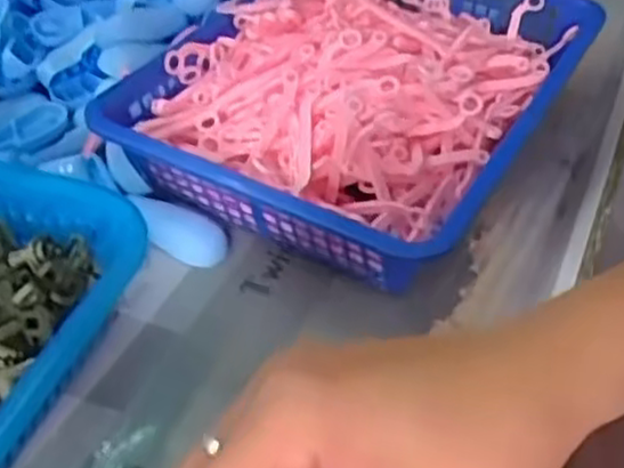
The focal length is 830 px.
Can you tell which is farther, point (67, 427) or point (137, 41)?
point (137, 41)

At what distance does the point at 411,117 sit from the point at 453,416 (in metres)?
0.28

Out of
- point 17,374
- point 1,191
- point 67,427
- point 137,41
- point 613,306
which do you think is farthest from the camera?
point 137,41

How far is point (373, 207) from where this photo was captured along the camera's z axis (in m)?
0.45

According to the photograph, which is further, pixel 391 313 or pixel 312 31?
pixel 312 31

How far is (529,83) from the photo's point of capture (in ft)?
1.64

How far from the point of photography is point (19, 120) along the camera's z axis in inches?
20.95

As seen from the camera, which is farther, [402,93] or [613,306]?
[402,93]

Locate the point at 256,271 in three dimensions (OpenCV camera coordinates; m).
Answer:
(-0.030, 0.020, 0.457)

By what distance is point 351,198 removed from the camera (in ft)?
1.53

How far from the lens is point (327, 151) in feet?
1.47

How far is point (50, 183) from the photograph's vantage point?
419 mm

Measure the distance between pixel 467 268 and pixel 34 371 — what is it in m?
0.23

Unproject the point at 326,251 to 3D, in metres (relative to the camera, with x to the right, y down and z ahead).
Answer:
(0.008, 0.009, 0.438)

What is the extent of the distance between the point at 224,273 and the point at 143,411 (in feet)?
0.30

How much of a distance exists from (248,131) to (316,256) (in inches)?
3.08

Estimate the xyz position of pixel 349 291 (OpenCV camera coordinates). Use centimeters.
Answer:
(2.0, 3.0, 44.1)

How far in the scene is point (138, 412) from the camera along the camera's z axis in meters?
0.39

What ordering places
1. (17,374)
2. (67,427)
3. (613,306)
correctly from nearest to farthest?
1. (613,306)
2. (17,374)
3. (67,427)

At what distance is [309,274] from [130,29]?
0.23 meters

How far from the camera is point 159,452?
14.83 inches

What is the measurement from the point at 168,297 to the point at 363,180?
0.12 m

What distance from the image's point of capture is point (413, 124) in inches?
18.58
